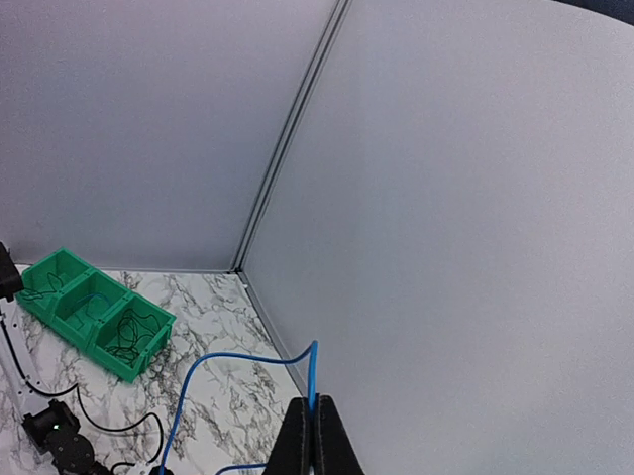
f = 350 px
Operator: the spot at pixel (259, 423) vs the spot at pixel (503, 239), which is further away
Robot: the spot at pixel (259, 423)
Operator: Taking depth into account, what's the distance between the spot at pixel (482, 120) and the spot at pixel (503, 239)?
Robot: 195 mm
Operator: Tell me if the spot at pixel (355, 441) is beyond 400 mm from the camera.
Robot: yes
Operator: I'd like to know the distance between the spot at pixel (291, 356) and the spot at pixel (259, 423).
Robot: 232 mm
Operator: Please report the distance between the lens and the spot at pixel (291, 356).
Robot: 869 mm
